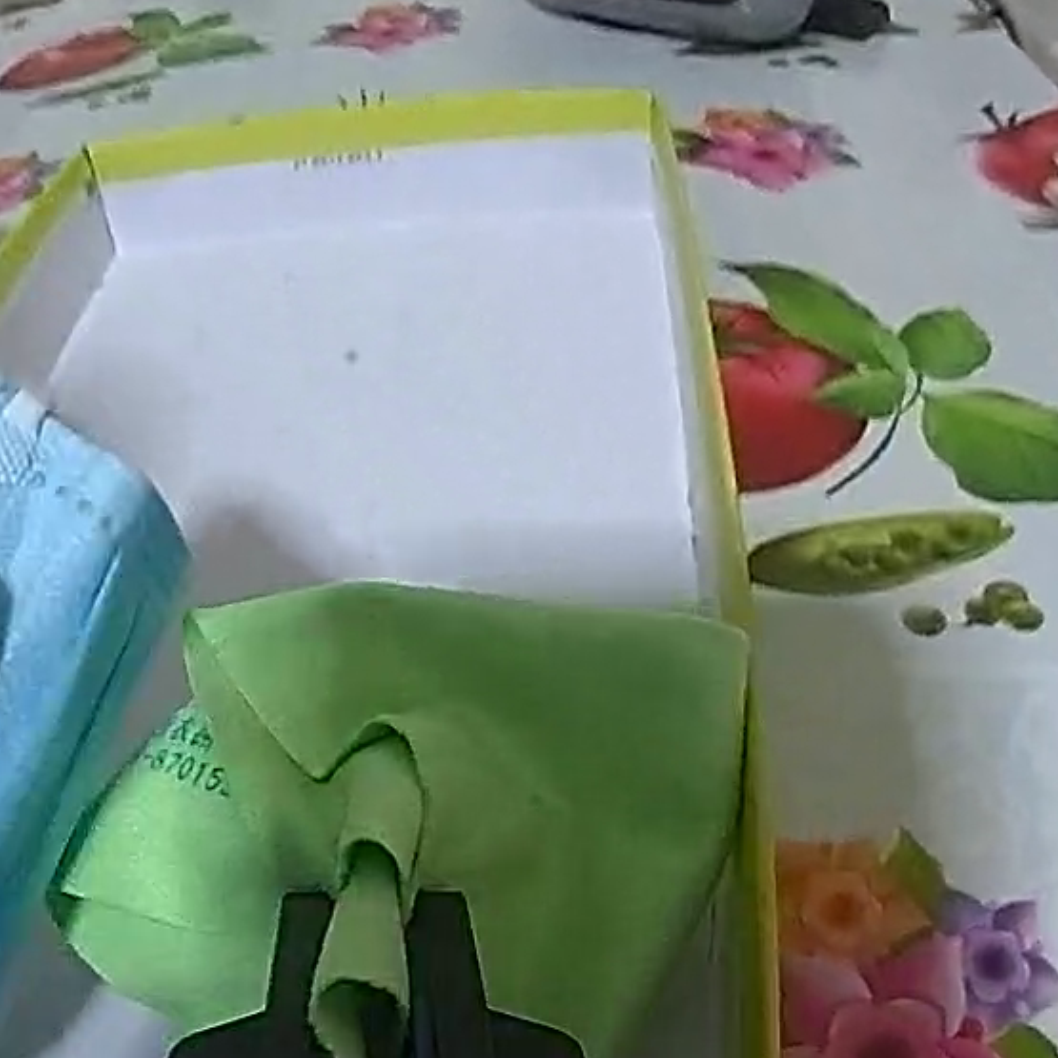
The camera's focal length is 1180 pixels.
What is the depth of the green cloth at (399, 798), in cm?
13.4
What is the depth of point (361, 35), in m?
0.407
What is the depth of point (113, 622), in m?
0.120
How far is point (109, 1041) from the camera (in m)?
0.158
